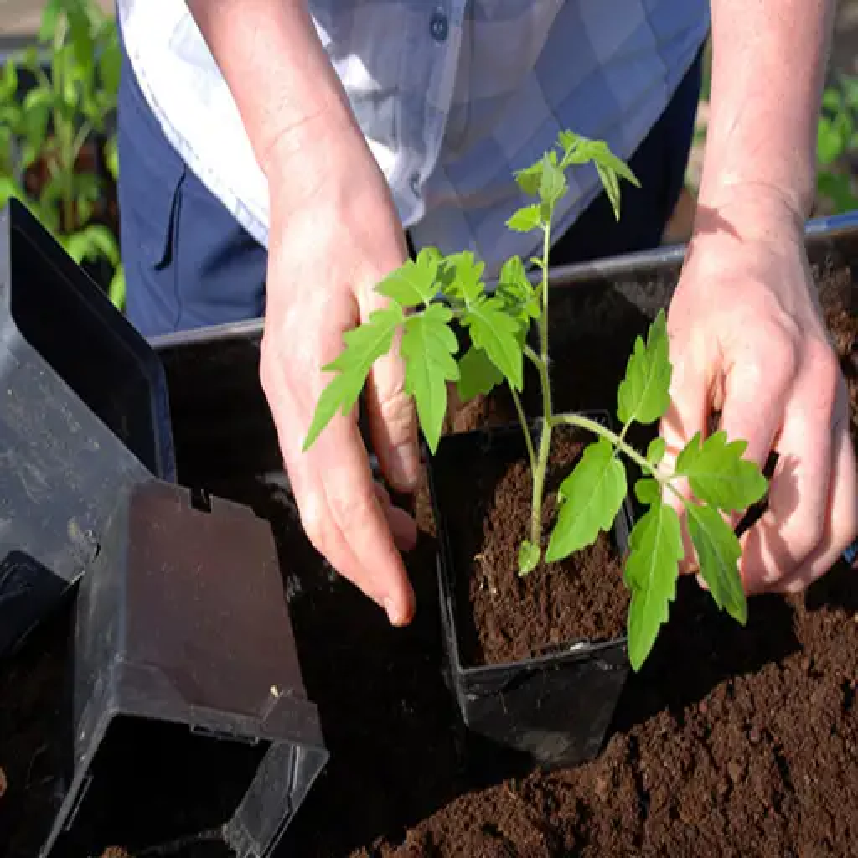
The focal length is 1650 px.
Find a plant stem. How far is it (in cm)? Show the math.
Pixel: (545, 406)
Edges: (538, 543), (548, 218)
Span in the image = √((548 - 538)² + (543 - 218)²) = 325 px
True span ≈ 12.4 cm
Depth = focal length · true span / span in the image = 1650 · 12.4 / 325 = 63.0 cm
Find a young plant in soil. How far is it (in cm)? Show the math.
Pixel: (600, 463)
Edges: (424, 252), (746, 619)
Span in the image = √((746 - 424)² + (619 - 252)²) = 488 px
True span ≈ 16.8 cm
Depth = focal length · true span / span in the image = 1650 · 16.8 / 488 = 56.8 cm
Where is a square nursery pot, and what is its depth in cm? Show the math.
Pixel: (540, 684)
Edges: (463, 433), (557, 764)
Span in the image = √((557 - 463)² + (764 - 433)²) = 344 px
True span ≈ 13.7 cm
Depth = focal length · true span / span in the image = 1650 · 13.7 / 344 = 65.7 cm
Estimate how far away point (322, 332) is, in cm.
60.4
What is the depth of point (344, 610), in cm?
75.7
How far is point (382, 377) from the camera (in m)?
0.606
